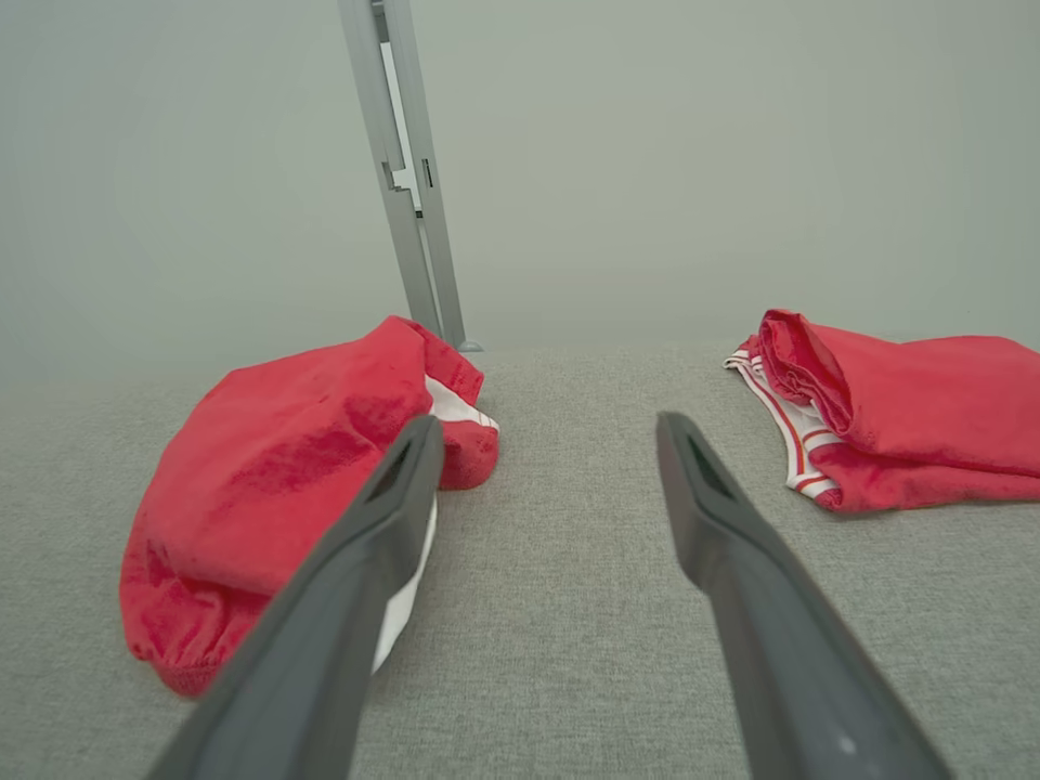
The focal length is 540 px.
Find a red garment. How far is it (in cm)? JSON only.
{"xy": [276, 447], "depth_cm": 22.8}
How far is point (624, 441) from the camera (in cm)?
32.8
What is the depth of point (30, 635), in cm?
24.4
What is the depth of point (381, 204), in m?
0.729
